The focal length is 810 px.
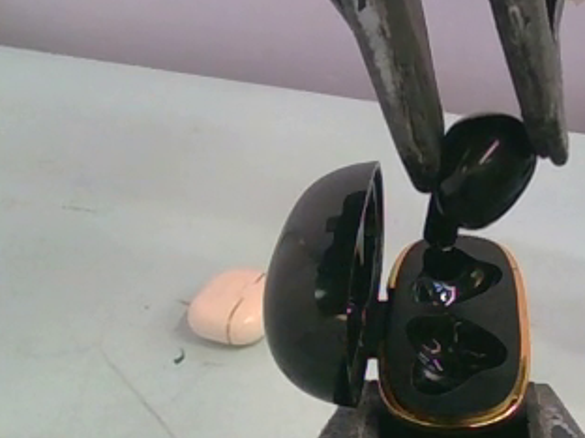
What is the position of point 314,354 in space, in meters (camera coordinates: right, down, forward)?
(0.003, 0.019, 0.111)

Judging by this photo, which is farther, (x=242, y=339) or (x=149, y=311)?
(x=149, y=311)

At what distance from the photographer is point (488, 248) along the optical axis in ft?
0.437

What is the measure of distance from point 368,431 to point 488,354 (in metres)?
0.021

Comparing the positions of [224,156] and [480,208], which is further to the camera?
[224,156]

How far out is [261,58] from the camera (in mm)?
804

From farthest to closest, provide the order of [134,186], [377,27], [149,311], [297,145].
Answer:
[297,145], [134,186], [149,311], [377,27]

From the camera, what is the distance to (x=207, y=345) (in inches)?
17.66

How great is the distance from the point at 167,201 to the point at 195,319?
0.156 metres

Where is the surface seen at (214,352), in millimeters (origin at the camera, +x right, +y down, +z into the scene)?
(-40, 72, 444)

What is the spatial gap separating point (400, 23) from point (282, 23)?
27.02 inches

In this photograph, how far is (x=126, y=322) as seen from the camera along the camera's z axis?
0.471m

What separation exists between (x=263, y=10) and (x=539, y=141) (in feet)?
2.273

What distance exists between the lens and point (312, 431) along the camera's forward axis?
15.19 inches

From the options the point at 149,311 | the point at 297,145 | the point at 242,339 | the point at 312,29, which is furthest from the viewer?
the point at 312,29

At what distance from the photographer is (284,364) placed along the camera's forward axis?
0.113 m

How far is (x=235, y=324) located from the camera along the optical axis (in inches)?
17.17

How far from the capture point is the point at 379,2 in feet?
0.372

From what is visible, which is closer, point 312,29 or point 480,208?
point 480,208

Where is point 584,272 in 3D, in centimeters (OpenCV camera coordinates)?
(18.4, 3.3, 48.9)

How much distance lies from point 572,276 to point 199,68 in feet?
1.550

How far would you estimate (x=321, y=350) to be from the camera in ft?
0.363

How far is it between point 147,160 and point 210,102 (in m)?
0.114
